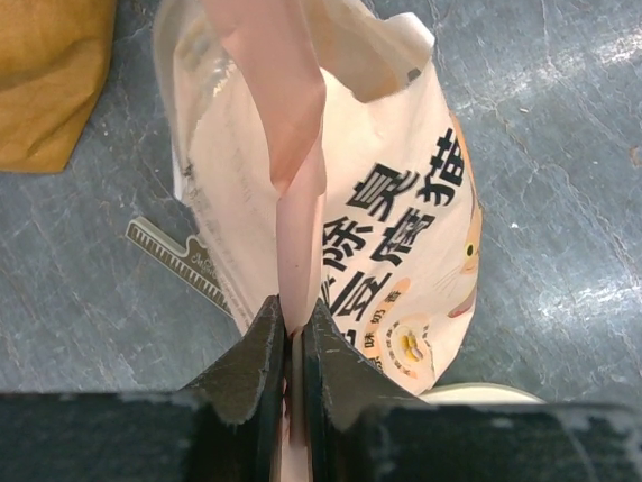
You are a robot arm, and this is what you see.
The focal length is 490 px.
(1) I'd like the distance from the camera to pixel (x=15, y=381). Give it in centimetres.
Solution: 42.3 cm.
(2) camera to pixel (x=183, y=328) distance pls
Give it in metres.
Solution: 0.393 m.
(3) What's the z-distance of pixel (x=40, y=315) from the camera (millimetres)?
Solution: 415 mm.
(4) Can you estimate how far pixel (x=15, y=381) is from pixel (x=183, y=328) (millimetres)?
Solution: 176 mm.
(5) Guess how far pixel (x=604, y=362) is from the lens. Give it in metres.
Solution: 0.343 m.
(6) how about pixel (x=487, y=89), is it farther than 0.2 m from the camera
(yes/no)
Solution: Yes.
